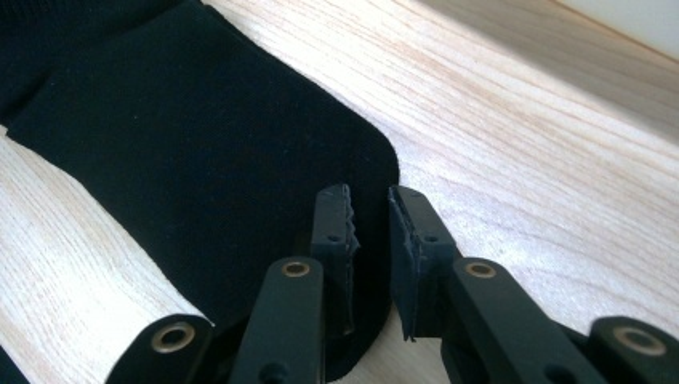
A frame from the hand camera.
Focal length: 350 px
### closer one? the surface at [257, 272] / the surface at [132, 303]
The closer one is the surface at [257, 272].

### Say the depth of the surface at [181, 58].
Maybe 12.8 cm.

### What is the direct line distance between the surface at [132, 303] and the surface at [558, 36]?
Somewhere around 17.6 cm.

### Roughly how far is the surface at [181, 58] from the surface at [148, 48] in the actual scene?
That's roughly 1.7 cm.

